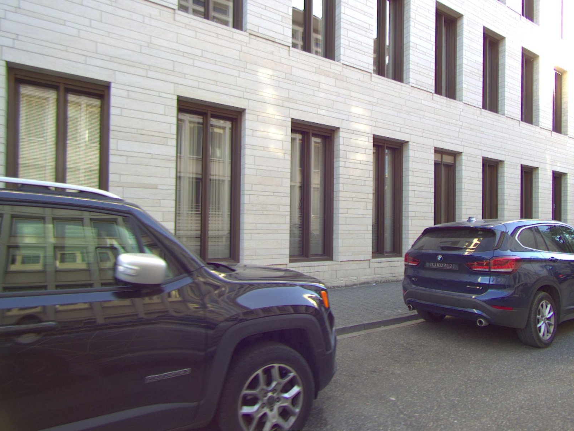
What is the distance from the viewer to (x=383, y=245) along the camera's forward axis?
9.87 meters

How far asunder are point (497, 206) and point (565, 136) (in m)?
5.89

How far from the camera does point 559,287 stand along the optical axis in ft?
15.4

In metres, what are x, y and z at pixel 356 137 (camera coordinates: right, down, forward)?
(1.71, -1.82, 8.63)

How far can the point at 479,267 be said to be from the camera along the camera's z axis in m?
4.35

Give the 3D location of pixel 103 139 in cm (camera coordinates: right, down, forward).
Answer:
(-305, -122, 595)

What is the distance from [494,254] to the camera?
4148 millimetres

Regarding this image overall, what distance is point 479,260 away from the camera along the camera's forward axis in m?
4.31

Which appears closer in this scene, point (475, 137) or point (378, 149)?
point (378, 149)

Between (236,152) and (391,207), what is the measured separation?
4799mm

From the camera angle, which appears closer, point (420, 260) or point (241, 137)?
point (420, 260)

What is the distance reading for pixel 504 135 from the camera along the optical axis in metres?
12.1

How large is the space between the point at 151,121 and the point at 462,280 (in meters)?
5.40

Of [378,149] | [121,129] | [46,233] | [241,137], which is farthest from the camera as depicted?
[378,149]

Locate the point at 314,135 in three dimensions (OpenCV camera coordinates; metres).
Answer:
(0.69, -1.89, 8.74)

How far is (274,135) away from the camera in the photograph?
24.3 feet

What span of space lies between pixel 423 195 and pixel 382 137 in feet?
6.55

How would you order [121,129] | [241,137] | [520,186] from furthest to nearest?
1. [520,186]
2. [241,137]
3. [121,129]

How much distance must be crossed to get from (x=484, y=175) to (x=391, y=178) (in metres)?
4.53

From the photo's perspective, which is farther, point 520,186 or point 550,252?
point 520,186

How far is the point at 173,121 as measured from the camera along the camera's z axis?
646 centimetres

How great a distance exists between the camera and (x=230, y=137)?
7.31 meters

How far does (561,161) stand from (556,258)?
1258 cm
